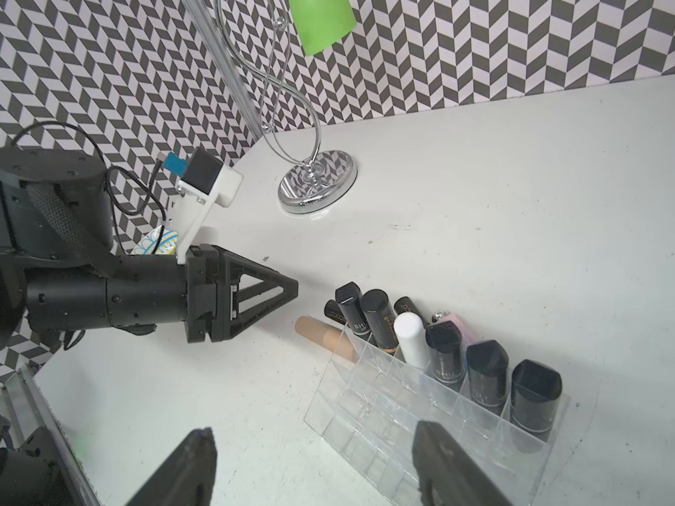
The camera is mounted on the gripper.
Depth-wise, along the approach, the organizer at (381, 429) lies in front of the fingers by 11.1 centimeters.
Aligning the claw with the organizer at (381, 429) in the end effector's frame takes 6.9 centimeters right and 14.7 centimeters down.
